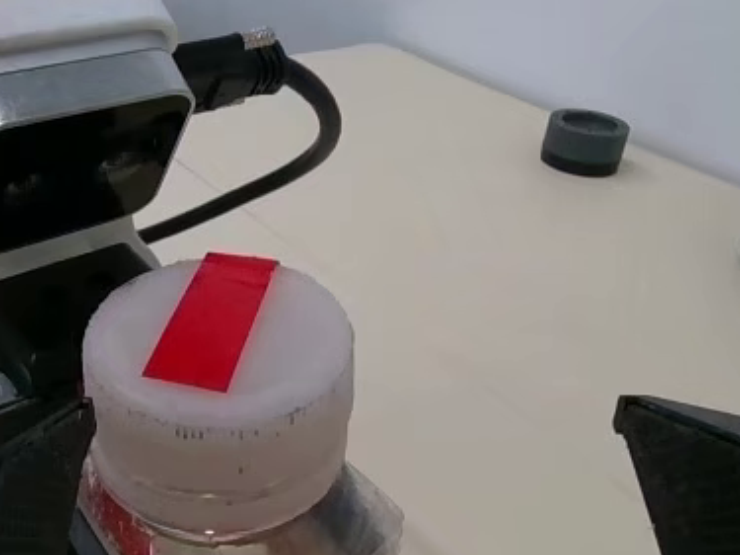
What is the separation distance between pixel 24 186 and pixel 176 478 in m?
0.058

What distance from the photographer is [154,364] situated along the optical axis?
10.8 centimetres

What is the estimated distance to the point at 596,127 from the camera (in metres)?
0.657

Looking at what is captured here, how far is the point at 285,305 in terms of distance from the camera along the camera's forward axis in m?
0.121

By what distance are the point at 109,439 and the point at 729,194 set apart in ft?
2.019

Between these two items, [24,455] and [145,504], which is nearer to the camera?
[24,455]

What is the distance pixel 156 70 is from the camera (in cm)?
12.9

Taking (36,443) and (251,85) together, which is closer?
(36,443)

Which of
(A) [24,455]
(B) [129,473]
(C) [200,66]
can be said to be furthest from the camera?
(C) [200,66]

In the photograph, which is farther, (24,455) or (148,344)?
(148,344)

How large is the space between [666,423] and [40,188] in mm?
103

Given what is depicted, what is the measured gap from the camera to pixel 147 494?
0.354 feet

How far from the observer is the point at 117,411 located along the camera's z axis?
0.341ft

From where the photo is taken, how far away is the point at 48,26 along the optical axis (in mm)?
120

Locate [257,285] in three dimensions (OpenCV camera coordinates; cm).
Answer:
(-1.8, 0.1, 12.5)

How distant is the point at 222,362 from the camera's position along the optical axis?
10.9 centimetres

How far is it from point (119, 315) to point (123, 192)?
0.123 feet

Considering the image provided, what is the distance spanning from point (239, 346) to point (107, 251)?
6.7 centimetres

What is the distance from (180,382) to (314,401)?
0.019m

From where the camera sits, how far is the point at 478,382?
1.264ft

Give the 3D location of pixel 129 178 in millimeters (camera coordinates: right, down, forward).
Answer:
(-45, -19, 146)

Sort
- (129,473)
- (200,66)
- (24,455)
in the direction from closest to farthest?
(24,455) → (129,473) → (200,66)

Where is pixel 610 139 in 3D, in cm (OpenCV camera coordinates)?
(17.9, -10.2, 62.0)
